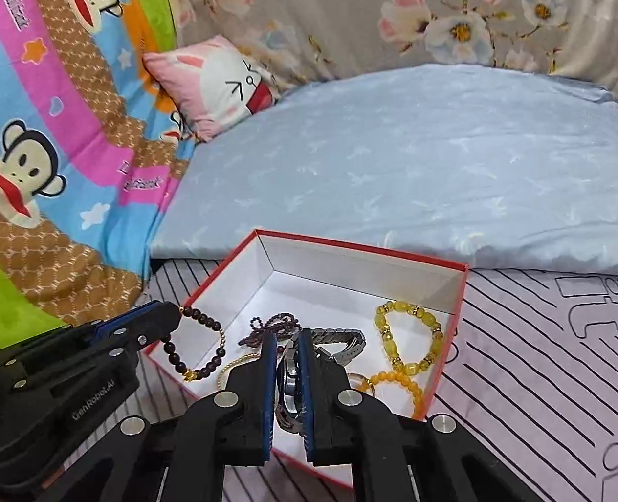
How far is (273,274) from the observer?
0.368m

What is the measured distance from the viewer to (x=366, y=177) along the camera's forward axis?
420 millimetres

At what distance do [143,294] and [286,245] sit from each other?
255mm

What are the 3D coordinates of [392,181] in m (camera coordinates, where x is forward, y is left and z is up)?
(0.397, -0.115, 0.096)

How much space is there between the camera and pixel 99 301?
1.357 feet

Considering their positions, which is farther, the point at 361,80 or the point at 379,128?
the point at 361,80

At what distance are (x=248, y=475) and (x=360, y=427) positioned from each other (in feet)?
0.642

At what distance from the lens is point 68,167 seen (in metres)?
0.443

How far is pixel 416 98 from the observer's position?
66.5 centimetres

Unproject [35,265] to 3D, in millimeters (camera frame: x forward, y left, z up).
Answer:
(325, 419, -16)

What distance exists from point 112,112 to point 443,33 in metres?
0.957

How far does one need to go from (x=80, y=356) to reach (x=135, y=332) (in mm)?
43

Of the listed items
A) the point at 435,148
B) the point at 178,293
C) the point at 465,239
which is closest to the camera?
the point at 465,239

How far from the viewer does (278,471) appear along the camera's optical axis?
0.623 ft

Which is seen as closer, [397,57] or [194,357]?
[194,357]

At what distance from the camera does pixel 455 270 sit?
0.741 feet

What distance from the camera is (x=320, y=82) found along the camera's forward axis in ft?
3.103

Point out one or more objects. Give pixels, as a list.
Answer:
- watch [338,343]
- dark bead bracelet [198,348]
- yellow bead bracelet [411,338]
